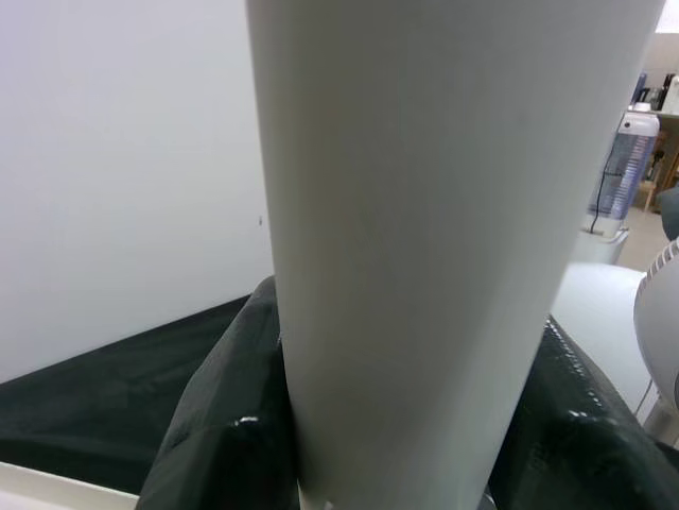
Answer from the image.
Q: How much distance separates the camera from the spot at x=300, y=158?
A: 0.05 meters.
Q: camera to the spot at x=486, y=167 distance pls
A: Approximately 0.05 meters.
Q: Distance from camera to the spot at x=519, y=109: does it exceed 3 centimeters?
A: yes
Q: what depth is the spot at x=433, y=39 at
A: It's about 0.04 meters away.
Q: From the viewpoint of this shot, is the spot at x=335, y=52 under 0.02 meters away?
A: no
